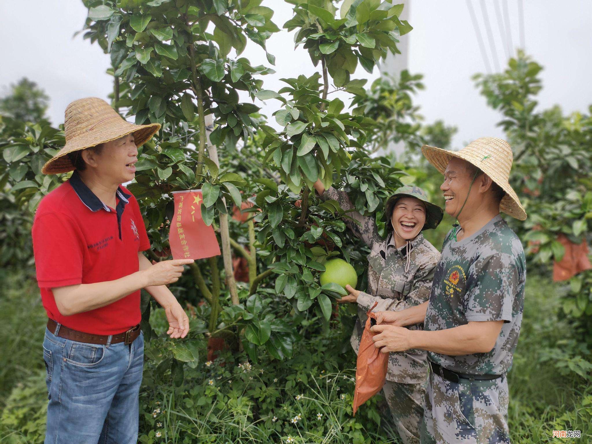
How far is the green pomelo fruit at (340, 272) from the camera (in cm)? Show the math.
Edge pixels: (319, 276), (357, 276)
Actual span ≈ 19.3 cm
Span in the image = 357 − 319 = 38 px
Focal length ≈ 400 px
Depth = focal length × actual span ÷ span in the image = 400 × 19.3 ÷ 38 = 203.2 cm
